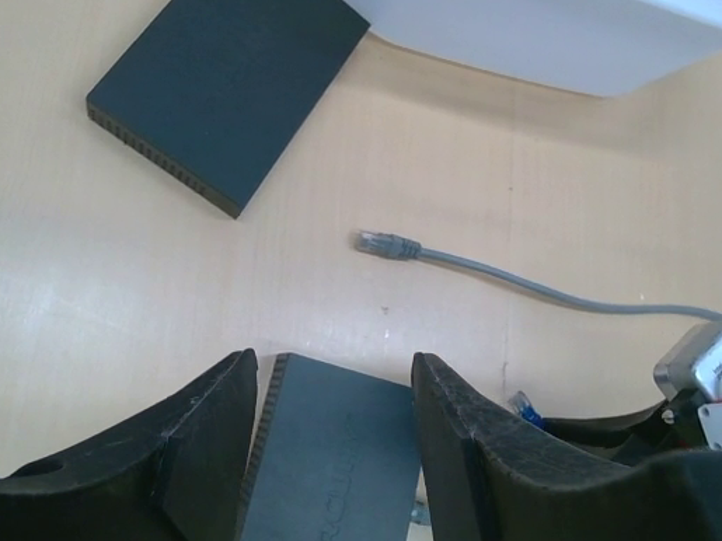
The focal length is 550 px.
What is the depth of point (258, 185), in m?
0.32
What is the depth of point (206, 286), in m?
0.32
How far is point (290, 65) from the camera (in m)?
0.33
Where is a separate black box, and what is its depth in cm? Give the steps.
Pixel: (219, 83)
Endpoints: (159, 15), (305, 117)
Size in the image = sqrt((305 - 159)^2 + (117 - 15)^2) = 178 px
Actual size: about 9.7 cm
Depth = focal length * actual size / size in the image = 550 * 9.7 / 178 = 30.0 cm
